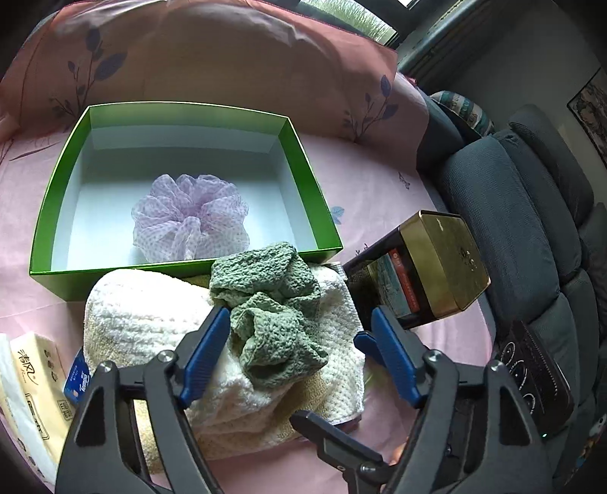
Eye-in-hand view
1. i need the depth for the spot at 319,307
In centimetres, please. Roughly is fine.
19
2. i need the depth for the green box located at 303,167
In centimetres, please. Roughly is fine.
26
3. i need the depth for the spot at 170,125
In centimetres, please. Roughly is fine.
22
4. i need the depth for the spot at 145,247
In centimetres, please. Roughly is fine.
16
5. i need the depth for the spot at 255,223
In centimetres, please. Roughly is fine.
27
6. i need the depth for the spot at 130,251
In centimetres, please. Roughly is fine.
18
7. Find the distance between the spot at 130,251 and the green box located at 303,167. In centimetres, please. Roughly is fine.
21
